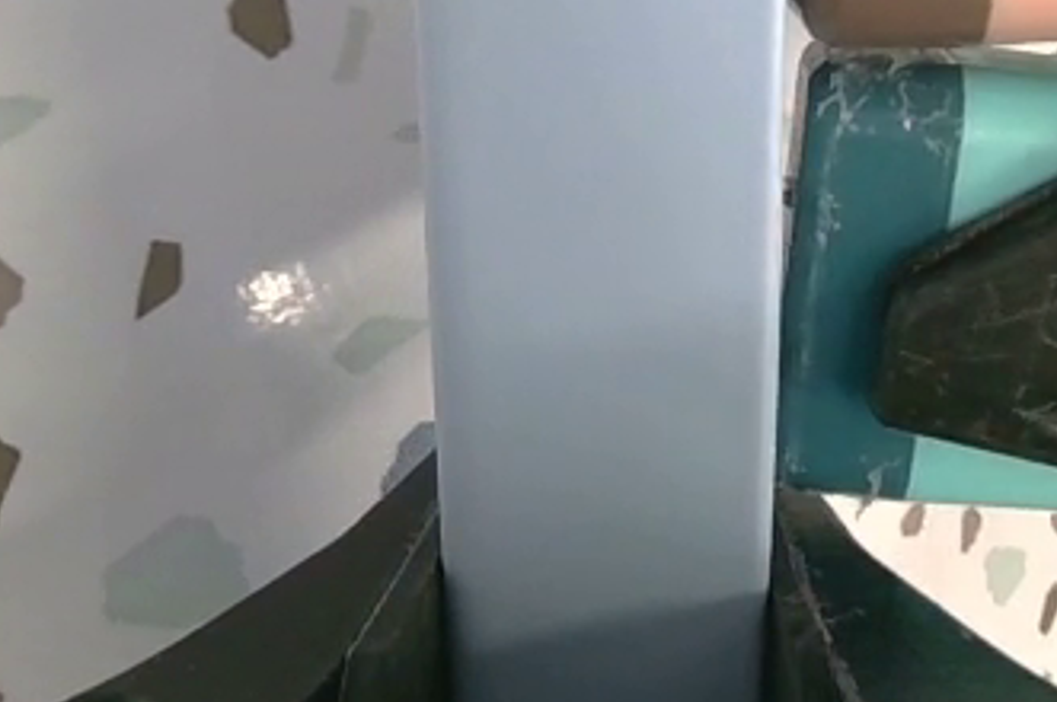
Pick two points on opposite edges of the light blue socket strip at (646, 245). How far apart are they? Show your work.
Physical span ≈ 2.5 cm
Endpoints: (429, 245), (780, 245)
Apparent span = 780 - 429 = 351 px
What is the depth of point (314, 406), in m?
0.171
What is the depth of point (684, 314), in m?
0.090
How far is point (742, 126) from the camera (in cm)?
8.6
